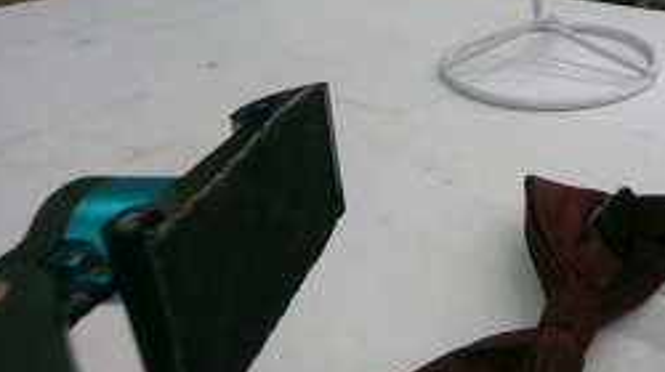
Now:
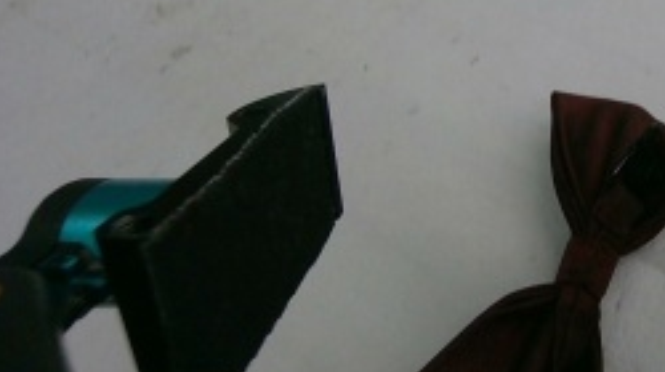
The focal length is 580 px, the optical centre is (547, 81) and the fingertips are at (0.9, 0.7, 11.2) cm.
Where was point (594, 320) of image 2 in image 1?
[578, 368]
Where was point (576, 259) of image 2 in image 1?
[555, 305]
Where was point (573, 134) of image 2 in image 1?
[548, 210]
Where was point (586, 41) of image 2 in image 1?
[556, 166]
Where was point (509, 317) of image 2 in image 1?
[484, 354]
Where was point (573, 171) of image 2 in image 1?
[550, 237]
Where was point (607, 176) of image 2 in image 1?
[583, 231]
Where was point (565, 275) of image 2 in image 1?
[543, 320]
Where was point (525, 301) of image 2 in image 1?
[501, 342]
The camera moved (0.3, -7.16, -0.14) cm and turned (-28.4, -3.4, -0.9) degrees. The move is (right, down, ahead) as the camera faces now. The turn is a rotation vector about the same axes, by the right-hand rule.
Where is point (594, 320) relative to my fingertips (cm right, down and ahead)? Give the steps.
Match in image 1: (578, 368)
Lens distortion: small
Corrected for the turn = (578, 368) rotated by (28.4, 3.4, 0.9) degrees = (606, 61)
Disparity in y = 61 - 320 = -259 px
Pixels from centre = 61 - 81 = -20 px
Depth = (focal length * move down - pixels from centre * move ahead) / disparity = (580 * (-7.16) - (-20) * (-0.14)) / (-259) = (-4152.8 - 2.8) / (-259) = -4155.6 / (-259) = 16.0 cm
Right of the camera = (x - centre x) * depth / focal length = (594 - 547) * 16.0 / 580 = 1.3 cm
Down from the camera = (y - centre y) * depth / focal length = (320 - 81) * 16.0 / 580 = 6.6 cm
From the fingertips = (right, down, depth) - fingertips = (1.3, 6.6, 16.0) - (0.9, 0.7, 11.2) = (0.4, 5.9, 4.8) cm
Would the fingertips close on that exact spot? no
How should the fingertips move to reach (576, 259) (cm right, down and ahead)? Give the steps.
Match in image 1: (555, 305)
Lens distortion: small
Corrected for the turn = (555, 305) rotated by (28.4, 3.4, 0.9) degrees = (588, 7)
Disparity in y = 7 - 259 = -252 px
Pixels from centre = 7 - 81 = -74 px
Depth = (focal length * move down - pixels from centre * move ahead) / disparity = (580 * (-7.16) - (-74) * (-0.14)) / (-252) = (-4152.8 - 10.36) / (-252) = -4163.16 / (-252) = 16.5 cm
Right of the camera = (x - centre x) * depth / focal length = (576 - 547) * 16.5 / 580 = 0.8 cm
Down from the camera = (y - centre y) * depth / focal length = (259 - 81) * 16.5 / 580 = 5.1 cm
From the fingertips = (right, down, depth) - fingertips = (0.8, 5.1, 16.5) - (0.9, 0.7, 11.2) = (-0.1, 4.4, 5.3) cm
Would the fingertips close on that exact spot? no
